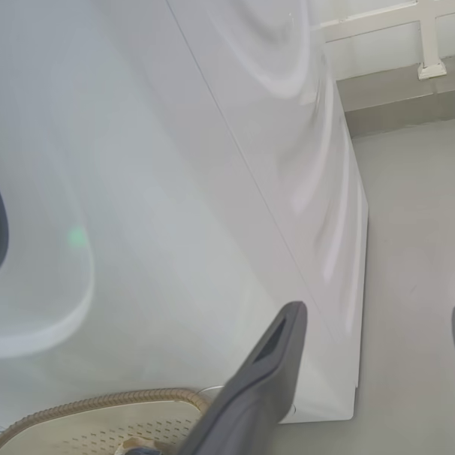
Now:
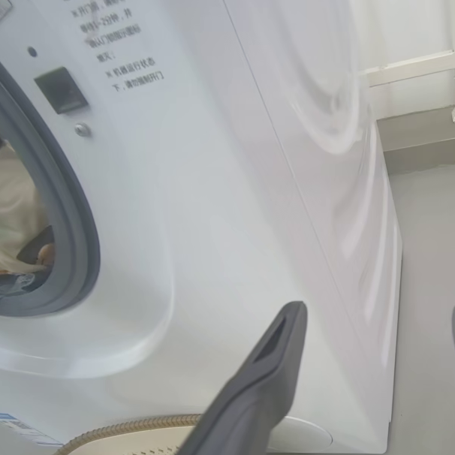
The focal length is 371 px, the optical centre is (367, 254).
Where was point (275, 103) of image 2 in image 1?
[192, 17]
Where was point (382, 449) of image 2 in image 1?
[348, 415]
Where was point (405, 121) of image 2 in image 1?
[370, 79]
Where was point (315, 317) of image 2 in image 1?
[259, 275]
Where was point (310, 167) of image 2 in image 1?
[246, 103]
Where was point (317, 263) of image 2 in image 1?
[259, 214]
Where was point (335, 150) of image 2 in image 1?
[283, 92]
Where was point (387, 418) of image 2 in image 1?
[353, 383]
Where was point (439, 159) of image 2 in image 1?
[406, 119]
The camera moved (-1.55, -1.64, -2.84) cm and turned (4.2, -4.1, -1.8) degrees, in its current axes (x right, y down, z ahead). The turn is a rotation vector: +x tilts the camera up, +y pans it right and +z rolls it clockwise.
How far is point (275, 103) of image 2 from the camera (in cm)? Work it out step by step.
In image 1: (192, 17)
Lens distortion: too large to triangulate
Depth ≈ 23.0 cm
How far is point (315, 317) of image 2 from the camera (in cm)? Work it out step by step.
In image 1: (259, 275)
Lens distortion: small
Without the rotation = (259, 275) rotated by (-4.2, 4.1, 1.8) degrees = (286, 299)
Parallax in x = 286 - 315 = -29 px
Pixels from centre = 286 - 367 = -81 px
Depth = (focal length * move right - pixels from centre * move ahead) / parallax = (371 * (-1.55) - (-81) * (-2.84)) / (-29) = (-575.05 - 230.04) / (-29) = -805.09 / (-29) = 27.8 cm
